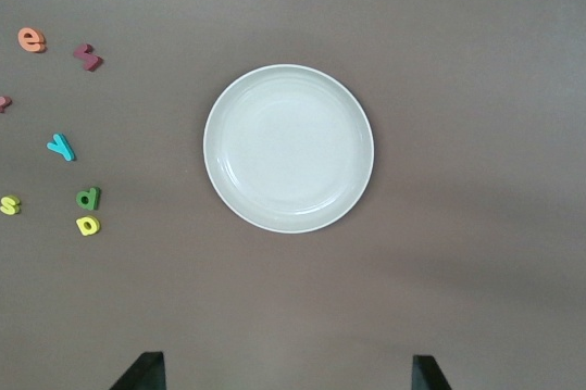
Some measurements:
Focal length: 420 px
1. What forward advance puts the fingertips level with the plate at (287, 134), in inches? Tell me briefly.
14.0 inches ahead.
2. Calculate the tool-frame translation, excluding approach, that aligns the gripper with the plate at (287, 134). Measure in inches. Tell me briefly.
It needs 1.0 inches to the left and 4.4 inches up.
